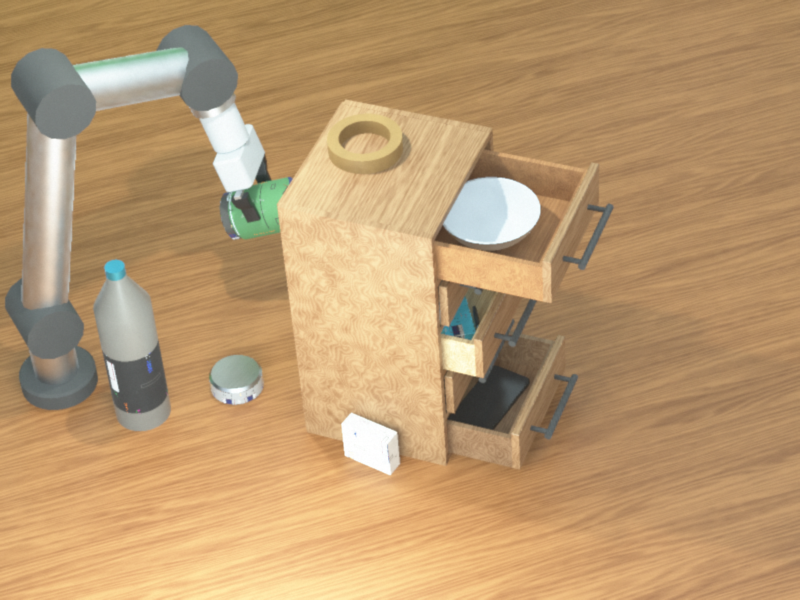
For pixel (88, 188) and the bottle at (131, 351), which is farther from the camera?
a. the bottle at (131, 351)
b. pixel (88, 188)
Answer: b.
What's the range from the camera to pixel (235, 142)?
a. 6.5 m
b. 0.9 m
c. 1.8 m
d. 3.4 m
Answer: d.
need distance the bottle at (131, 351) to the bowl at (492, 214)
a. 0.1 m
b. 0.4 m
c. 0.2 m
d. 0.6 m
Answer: d.
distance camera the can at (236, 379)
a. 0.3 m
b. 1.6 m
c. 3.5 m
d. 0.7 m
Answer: c.
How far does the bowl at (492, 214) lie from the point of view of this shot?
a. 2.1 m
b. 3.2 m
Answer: b.
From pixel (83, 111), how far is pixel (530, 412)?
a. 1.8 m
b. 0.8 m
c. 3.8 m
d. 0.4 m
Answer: b.
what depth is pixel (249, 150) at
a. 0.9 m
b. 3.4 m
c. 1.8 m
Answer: b.
